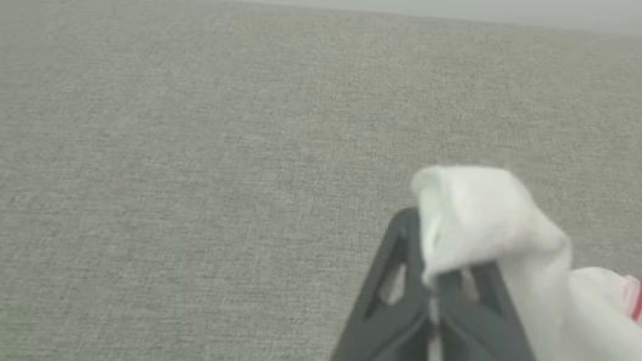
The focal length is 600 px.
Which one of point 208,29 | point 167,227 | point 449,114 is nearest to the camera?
point 167,227

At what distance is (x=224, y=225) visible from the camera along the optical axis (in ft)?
0.93

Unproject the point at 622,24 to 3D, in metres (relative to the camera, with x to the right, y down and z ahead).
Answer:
(0.338, -0.180, 0.617)

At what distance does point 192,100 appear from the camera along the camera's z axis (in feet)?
1.19

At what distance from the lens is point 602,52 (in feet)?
1.36

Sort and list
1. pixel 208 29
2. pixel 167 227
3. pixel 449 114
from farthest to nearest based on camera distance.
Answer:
pixel 208 29 → pixel 449 114 → pixel 167 227

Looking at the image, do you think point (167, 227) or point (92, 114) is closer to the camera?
point (167, 227)

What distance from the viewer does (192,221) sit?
28.6 centimetres

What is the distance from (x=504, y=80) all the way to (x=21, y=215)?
276mm

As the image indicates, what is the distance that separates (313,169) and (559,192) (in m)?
0.13

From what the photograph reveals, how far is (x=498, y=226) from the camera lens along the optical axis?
0.09m

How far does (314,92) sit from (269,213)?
4.21 inches

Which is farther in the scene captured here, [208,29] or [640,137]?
[208,29]

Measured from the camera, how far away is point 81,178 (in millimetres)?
314

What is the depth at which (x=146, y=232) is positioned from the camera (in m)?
0.28

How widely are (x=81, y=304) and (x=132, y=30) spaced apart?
0.24 meters

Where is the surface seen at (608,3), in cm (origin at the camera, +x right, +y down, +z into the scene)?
(31.5, -20.0, 60.4)

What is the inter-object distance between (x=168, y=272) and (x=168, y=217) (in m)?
0.03

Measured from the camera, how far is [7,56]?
1.372 feet

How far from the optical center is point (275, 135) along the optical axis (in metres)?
0.33

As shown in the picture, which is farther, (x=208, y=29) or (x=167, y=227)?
(x=208, y=29)

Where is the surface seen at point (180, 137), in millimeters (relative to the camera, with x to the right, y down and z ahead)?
(-71, -23, 335)

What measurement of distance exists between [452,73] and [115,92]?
202 millimetres
